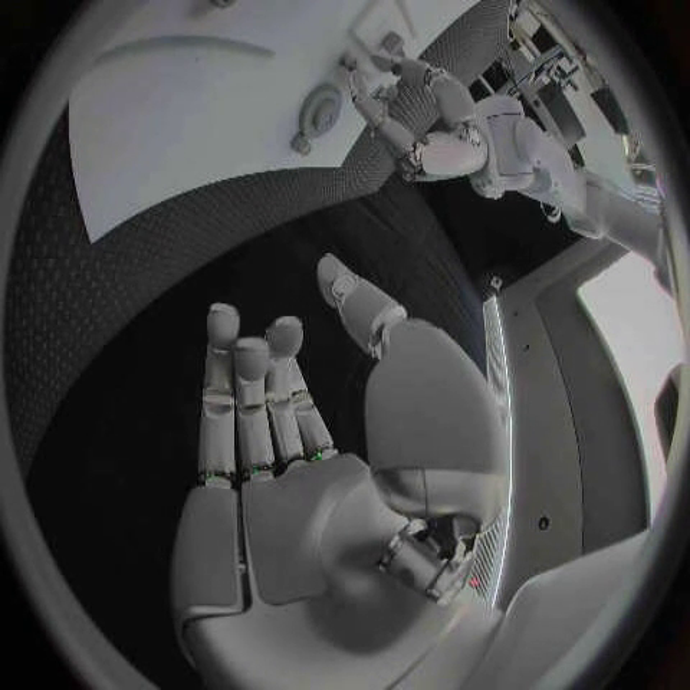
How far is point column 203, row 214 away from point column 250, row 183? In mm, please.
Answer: 71
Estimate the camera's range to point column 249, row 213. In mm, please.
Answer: 246
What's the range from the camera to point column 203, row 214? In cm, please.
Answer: 17.4
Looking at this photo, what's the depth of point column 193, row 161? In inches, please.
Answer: 4.3
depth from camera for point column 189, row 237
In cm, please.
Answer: 17.7
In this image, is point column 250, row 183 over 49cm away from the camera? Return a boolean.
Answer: False
